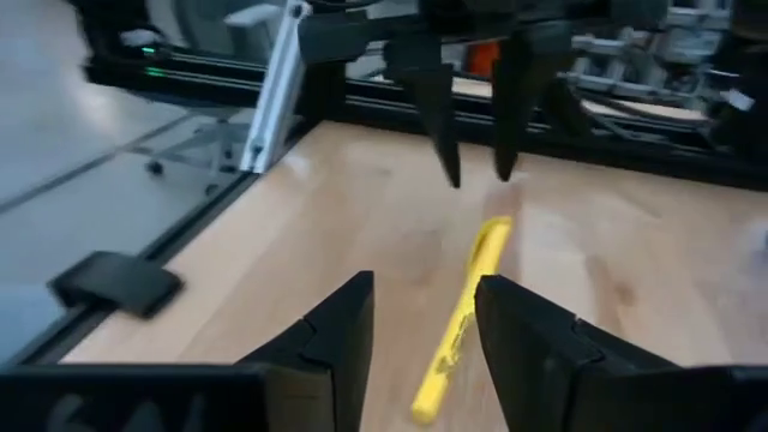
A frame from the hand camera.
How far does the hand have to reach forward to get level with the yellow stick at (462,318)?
5.9 cm
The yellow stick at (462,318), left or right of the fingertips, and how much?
right by 2.5 cm
